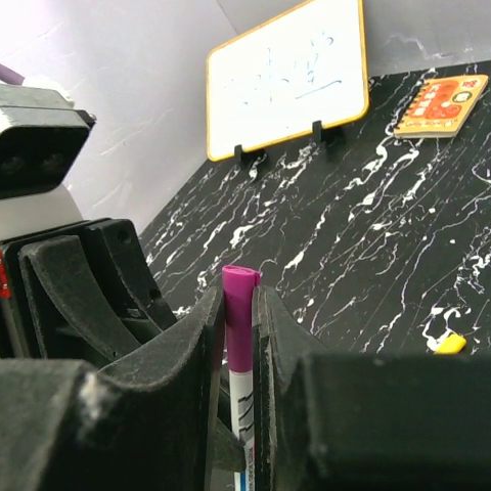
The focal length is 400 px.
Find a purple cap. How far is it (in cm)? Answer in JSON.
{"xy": [238, 280], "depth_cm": 14.4}
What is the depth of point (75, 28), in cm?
63.7
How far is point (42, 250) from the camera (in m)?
0.154
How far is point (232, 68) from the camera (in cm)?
69.3
